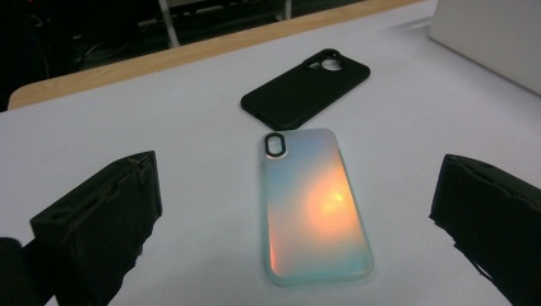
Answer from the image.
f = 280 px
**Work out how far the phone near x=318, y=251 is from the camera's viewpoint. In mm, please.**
The camera is 205 millimeters from the phone near x=318, y=251.

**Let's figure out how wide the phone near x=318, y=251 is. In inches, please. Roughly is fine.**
It's about 3 inches across.

